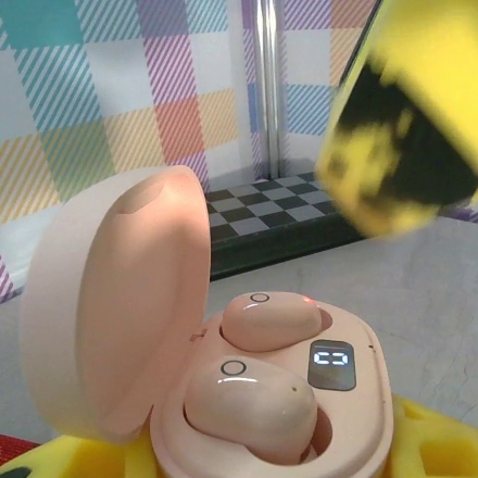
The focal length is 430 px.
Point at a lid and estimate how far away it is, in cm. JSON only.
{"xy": [115, 296], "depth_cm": 7.2}
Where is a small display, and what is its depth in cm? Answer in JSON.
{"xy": [332, 357], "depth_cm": 7.8}
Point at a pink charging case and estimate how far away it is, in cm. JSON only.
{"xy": [115, 334], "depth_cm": 7.0}
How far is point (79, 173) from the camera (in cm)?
55.0
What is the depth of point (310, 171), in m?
0.84
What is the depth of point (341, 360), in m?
0.08
